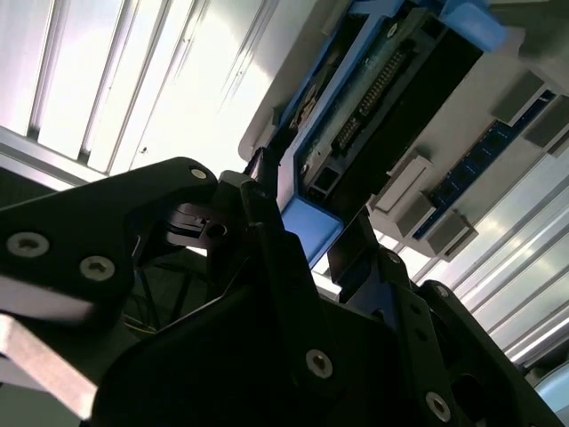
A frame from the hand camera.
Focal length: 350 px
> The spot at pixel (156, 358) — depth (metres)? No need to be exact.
0.06 metres
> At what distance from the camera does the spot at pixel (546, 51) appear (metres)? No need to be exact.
0.11 metres
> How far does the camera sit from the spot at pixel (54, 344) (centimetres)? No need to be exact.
6 centimetres
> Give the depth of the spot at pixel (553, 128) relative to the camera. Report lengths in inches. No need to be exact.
10 inches
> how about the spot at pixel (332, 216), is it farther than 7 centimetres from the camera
yes
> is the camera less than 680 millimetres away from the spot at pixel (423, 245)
yes
